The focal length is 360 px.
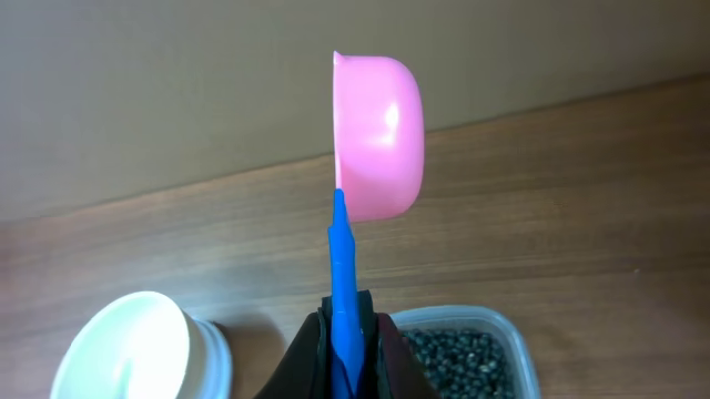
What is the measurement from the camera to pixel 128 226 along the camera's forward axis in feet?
2.095

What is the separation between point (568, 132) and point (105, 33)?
599mm

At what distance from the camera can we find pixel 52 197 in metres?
0.683

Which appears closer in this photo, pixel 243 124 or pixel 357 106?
pixel 357 106

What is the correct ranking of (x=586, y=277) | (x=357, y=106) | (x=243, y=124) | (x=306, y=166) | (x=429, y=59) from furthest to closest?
(x=306, y=166) > (x=243, y=124) > (x=429, y=59) > (x=586, y=277) > (x=357, y=106)

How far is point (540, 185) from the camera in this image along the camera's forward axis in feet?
1.520

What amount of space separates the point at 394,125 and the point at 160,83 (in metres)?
0.455

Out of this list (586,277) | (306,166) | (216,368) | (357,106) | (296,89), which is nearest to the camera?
(357,106)

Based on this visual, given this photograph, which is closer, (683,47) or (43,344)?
(683,47)

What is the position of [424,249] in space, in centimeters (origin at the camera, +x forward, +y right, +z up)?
(46.3, 9.4, -6.6)

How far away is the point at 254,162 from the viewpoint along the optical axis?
2.001ft

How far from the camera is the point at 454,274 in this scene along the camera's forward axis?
0.435 metres

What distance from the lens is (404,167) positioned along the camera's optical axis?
13.1 cm

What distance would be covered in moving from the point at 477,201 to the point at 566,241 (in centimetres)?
11.3

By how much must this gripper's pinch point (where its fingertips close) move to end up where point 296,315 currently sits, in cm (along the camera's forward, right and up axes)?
(36.9, -7.0, -11.6)

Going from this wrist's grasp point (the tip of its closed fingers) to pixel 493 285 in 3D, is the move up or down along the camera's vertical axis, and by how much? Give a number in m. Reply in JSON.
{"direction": "down", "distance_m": 0.066}

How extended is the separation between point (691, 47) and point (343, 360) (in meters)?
0.617

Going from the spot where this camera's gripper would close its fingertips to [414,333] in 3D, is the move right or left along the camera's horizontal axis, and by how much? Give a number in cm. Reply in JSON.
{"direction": "right", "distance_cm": 6.4}

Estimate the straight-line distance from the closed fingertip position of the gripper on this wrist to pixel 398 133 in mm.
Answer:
68

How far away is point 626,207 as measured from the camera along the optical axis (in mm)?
420

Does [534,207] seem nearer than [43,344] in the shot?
Yes

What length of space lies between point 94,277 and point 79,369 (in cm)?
22.9

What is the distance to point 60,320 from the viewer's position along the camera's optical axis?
1.870ft

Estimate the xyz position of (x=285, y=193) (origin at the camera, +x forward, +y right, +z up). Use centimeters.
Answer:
(57.5, -10.5, 0.9)

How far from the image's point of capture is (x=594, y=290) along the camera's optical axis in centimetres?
38.4

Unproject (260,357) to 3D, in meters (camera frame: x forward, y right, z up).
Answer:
(0.449, -0.114, -0.199)

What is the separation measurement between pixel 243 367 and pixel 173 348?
8.9cm
